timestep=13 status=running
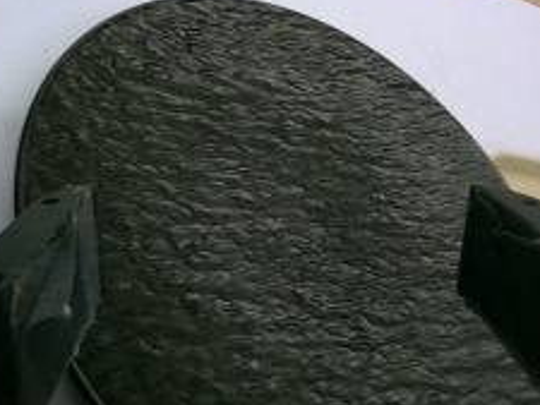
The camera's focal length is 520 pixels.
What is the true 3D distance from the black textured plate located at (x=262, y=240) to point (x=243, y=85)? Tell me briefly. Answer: approx 2.8 inches
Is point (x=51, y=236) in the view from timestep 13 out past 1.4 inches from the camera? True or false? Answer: true
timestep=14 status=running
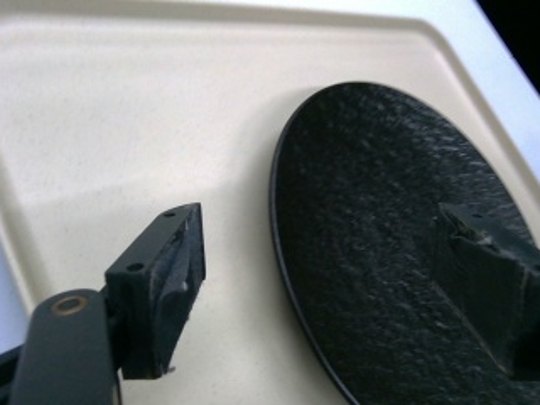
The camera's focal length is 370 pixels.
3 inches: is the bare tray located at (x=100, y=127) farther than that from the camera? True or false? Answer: true
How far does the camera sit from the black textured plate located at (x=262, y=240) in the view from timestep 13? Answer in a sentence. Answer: The depth is 7.0 inches.
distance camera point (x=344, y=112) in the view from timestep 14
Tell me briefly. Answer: About 8.3 inches from the camera.
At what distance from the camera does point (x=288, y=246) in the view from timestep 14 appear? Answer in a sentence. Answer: It's roughly 6.0 inches from the lens.
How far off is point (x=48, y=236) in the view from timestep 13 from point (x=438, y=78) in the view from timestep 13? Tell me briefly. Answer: Roughly 11.6 inches in a straight line.
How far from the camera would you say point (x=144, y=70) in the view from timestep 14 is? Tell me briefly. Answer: Roughly 7.1 inches from the viewpoint.
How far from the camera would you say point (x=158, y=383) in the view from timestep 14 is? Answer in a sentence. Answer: It's roughly 5.1 inches from the lens.
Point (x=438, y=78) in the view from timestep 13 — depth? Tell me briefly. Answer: Depth: 12.8 inches.
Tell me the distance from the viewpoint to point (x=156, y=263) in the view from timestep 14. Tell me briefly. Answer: Looks like 2.8 inches.
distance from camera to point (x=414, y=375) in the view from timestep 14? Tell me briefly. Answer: About 6.5 inches.
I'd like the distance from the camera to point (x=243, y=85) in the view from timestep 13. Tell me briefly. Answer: Around 8.4 inches.
